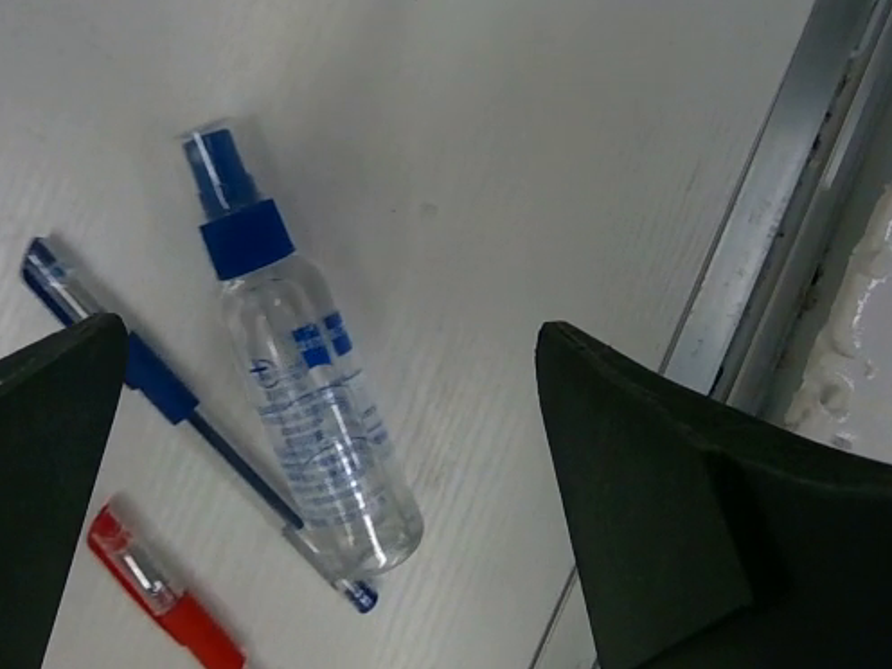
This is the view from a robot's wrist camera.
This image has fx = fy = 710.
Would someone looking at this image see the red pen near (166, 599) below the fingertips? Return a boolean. True.
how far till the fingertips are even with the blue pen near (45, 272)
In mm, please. That'd be 36 mm.
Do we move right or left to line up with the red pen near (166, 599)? Left for the red pen near (166, 599).
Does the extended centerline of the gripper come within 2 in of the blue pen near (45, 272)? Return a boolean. False
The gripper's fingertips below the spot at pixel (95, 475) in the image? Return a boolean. False.
